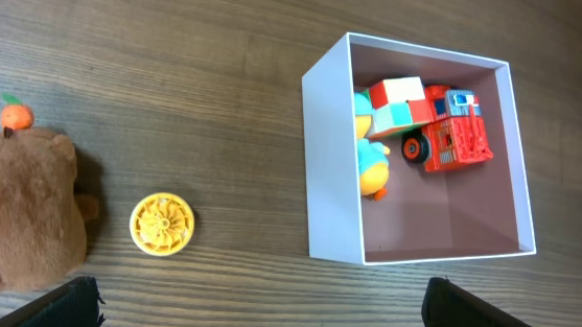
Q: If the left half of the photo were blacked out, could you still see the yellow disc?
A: no
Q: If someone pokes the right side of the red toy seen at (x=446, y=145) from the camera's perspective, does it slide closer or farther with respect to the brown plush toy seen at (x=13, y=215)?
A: closer
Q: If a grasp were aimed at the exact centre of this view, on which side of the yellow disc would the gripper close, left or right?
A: right
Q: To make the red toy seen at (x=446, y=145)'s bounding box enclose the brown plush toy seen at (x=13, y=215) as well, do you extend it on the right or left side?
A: left
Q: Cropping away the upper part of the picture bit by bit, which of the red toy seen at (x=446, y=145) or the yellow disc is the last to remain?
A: the yellow disc
